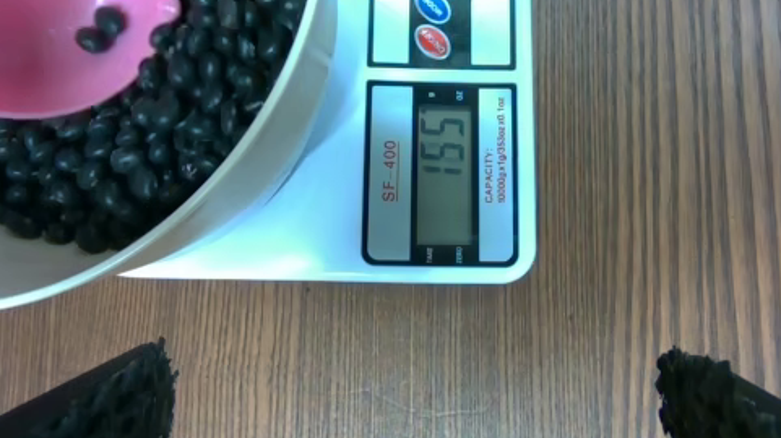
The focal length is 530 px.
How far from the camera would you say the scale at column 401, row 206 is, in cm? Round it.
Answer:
Approx. 19 cm.
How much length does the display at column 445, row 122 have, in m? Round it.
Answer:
Approx. 0.05 m.
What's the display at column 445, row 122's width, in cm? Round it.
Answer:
Approx. 2 cm.
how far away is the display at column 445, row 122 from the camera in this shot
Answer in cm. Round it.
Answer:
Approx. 19 cm.
